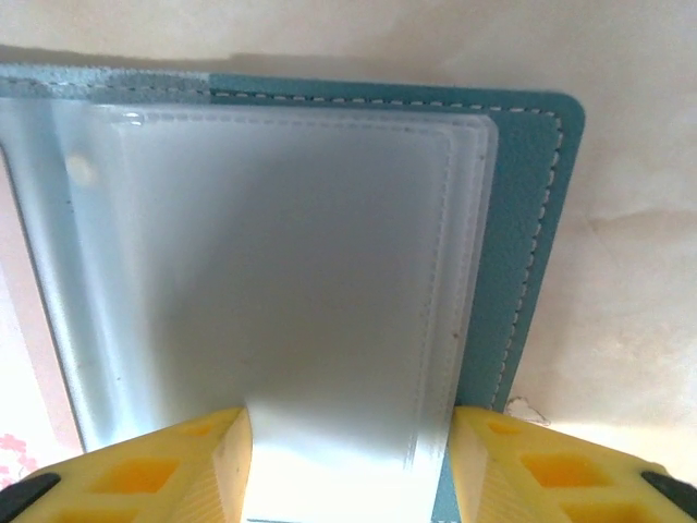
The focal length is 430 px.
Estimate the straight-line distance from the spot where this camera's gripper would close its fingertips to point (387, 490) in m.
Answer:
0.017

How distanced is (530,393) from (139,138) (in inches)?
3.66

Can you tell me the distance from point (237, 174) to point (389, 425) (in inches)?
2.27

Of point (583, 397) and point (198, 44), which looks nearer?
point (198, 44)

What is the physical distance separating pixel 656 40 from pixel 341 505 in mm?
109

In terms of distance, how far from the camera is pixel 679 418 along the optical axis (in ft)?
0.318

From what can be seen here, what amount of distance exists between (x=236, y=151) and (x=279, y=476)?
0.235 feet

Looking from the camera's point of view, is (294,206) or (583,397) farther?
(583,397)

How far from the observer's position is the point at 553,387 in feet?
0.309

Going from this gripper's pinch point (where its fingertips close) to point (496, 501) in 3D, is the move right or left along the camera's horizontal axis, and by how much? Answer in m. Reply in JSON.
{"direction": "right", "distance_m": 0.022}

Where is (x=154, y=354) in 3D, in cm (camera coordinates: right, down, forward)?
(-3.8, 1.7, 8.3)

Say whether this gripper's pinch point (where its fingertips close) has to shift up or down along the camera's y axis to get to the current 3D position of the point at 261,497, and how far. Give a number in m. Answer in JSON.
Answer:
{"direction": "down", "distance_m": 0.020}

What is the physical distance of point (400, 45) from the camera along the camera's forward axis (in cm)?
6.8

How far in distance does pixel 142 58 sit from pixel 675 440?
0.450 ft

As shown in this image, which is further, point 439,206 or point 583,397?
point 583,397

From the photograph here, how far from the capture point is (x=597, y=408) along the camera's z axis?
96mm

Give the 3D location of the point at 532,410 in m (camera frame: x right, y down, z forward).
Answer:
(0.042, 0.033, 0.097)

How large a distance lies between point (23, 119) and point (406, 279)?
0.068m

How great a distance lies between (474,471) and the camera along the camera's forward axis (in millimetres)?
77

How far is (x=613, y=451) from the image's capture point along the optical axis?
0.069 metres

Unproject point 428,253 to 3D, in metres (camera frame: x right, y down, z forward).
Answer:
(0.014, -0.002, 0.074)

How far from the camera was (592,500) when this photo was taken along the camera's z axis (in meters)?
0.057

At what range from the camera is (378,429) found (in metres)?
0.089

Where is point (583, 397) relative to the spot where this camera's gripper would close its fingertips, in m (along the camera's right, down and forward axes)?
(0.052, -0.006, 0.002)

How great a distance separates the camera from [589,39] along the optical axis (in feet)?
0.220
